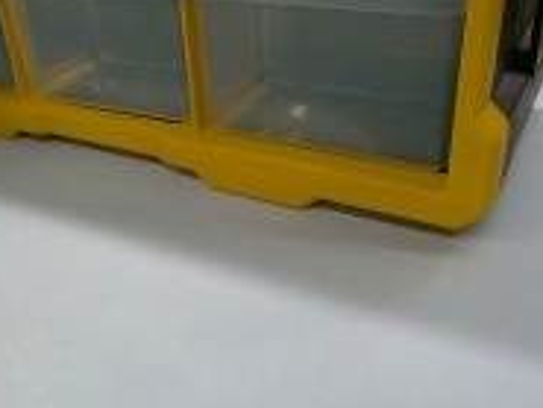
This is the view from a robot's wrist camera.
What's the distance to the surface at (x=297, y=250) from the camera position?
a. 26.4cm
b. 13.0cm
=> a
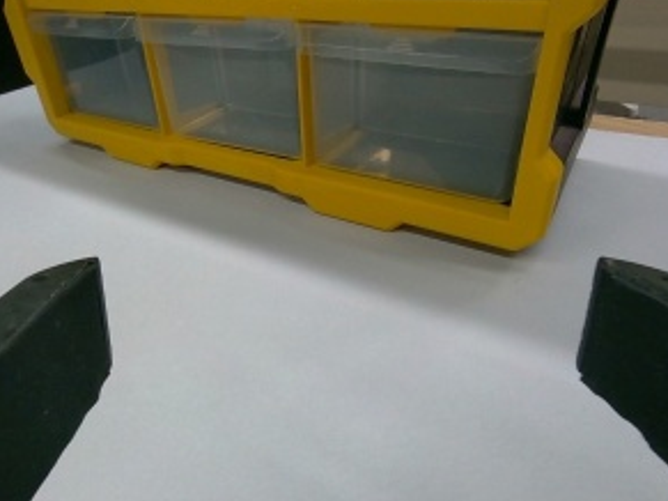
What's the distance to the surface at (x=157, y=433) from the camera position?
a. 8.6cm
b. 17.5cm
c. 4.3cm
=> b
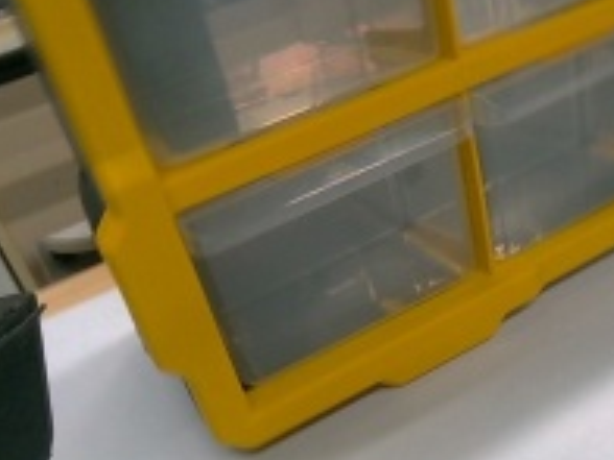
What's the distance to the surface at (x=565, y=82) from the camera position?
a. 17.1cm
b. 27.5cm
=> b
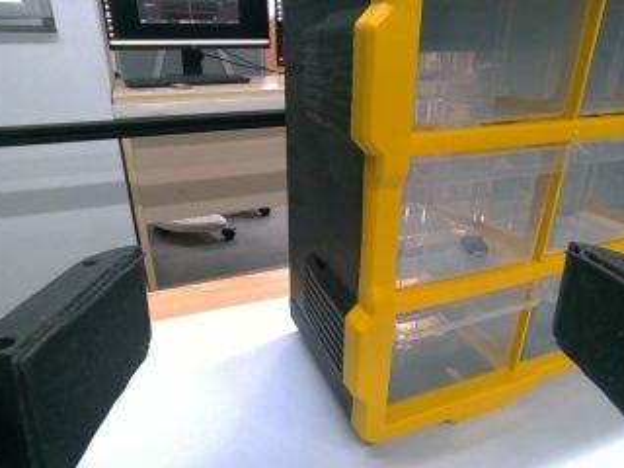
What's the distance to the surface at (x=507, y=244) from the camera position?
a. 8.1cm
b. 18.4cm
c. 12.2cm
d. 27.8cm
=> d
